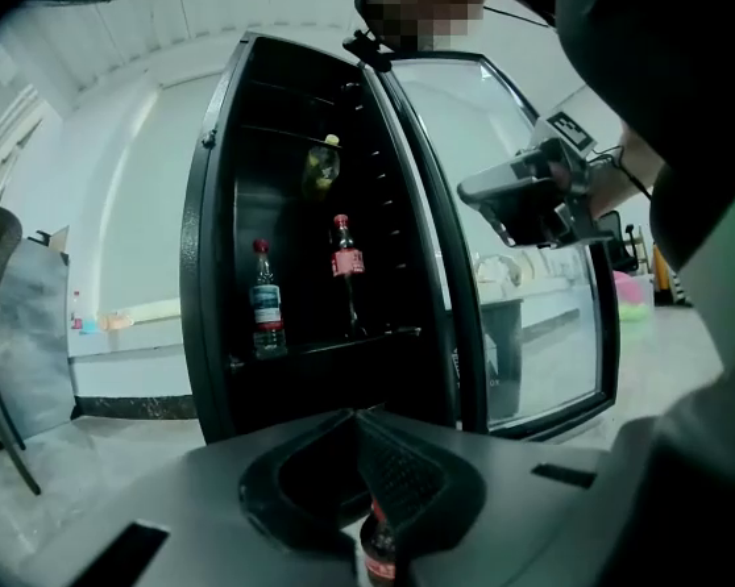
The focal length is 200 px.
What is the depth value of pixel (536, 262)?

about 117.9 centimeters

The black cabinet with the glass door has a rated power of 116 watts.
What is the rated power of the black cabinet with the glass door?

The rated power of the black cabinet is 116 watts.

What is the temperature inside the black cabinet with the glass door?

The temperature inside the cabinet cannot be determined from the photo.

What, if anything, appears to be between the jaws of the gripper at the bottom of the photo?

A dark bottle with red on it appears to be between the gripper's jaws.

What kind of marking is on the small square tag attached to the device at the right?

The tag bears a blocky black-and-white pattern.

